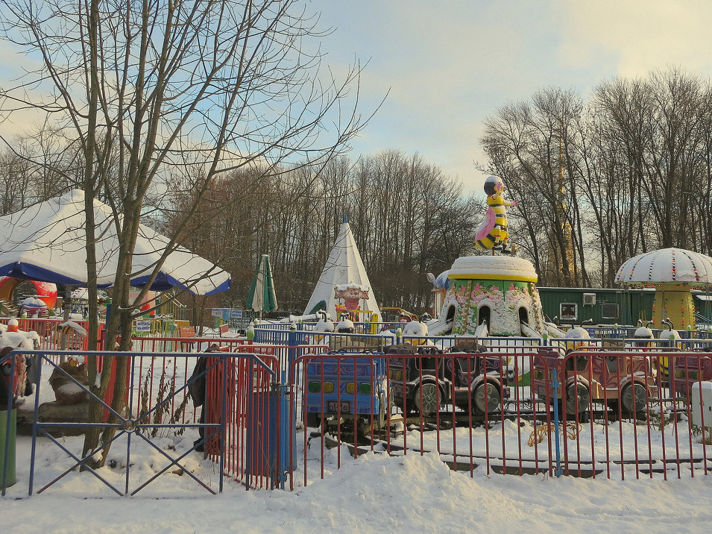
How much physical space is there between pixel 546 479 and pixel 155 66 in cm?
555

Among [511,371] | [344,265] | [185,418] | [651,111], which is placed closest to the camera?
[185,418]

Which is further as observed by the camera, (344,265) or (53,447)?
(344,265)

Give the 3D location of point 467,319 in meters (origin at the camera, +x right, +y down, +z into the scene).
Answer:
(2.67, 1.25, 14.30)

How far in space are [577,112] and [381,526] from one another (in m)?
37.4

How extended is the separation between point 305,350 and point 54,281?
4.04 m

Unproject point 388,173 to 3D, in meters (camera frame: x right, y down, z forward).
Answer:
(2.57, -7.44, 48.03)

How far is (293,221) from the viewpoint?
1184cm

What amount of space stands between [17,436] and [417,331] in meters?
7.20

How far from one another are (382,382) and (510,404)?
323 centimetres

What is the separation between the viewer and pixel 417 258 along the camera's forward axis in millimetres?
47303

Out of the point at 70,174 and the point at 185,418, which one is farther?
the point at 185,418

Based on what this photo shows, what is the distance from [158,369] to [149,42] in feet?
32.9

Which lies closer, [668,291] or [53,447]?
[53,447]

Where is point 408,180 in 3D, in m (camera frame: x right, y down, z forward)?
(4.22, -6.90, 47.93)

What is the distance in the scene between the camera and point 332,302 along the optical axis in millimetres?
27775

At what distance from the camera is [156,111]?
19.8ft

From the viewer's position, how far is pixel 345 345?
1078cm

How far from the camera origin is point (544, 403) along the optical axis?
9906 millimetres

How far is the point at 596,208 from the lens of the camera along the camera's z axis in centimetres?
3766

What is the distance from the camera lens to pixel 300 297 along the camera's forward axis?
44.3m

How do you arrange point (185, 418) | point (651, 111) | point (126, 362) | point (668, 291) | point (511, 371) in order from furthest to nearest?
1. point (651, 111)
2. point (668, 291)
3. point (511, 371)
4. point (185, 418)
5. point (126, 362)

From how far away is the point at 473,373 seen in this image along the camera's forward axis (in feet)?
29.2
